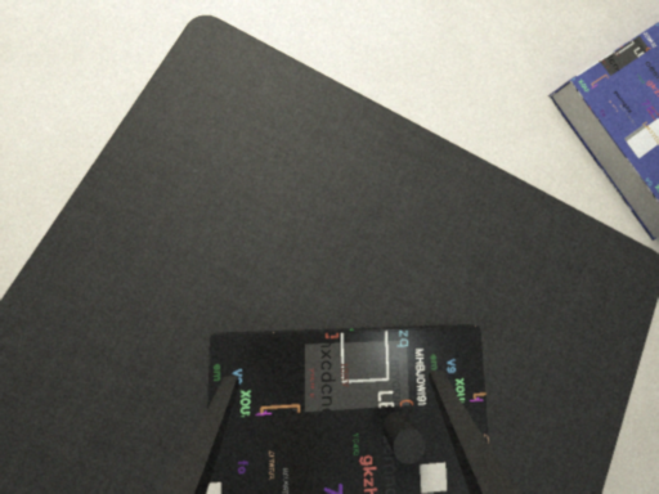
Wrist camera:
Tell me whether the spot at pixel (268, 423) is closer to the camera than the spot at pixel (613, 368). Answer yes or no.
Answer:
Yes.
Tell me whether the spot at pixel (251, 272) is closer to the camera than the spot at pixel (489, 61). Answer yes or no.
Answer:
Yes.
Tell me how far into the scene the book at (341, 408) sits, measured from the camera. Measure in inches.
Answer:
6.7 inches.
